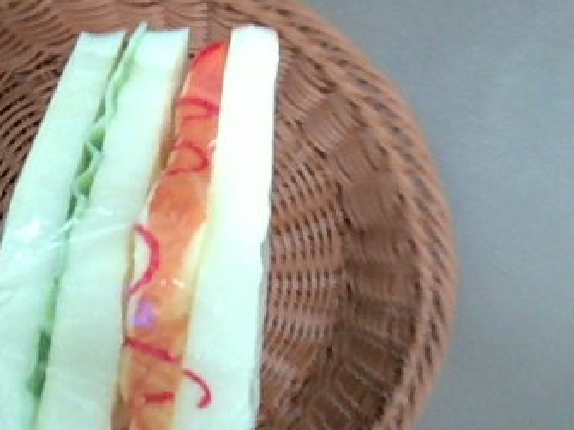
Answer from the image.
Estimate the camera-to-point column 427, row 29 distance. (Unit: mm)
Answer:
326
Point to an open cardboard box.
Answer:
no open cardboard box in view
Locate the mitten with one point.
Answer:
can't see any mitten
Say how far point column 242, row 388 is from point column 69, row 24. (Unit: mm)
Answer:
228
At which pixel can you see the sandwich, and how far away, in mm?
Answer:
column 137, row 341, 106 millimeters
